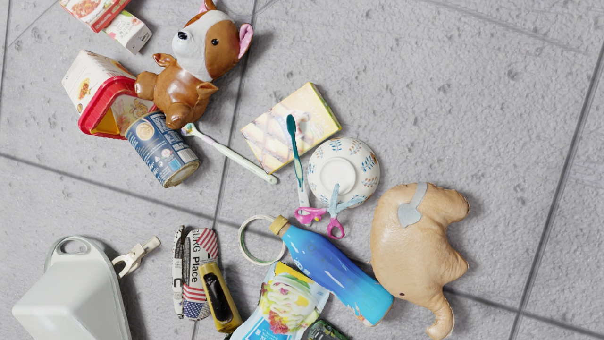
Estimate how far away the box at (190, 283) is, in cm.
74.9
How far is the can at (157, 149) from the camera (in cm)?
72.6
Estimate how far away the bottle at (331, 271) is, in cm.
67.3
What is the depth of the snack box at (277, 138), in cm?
68.5
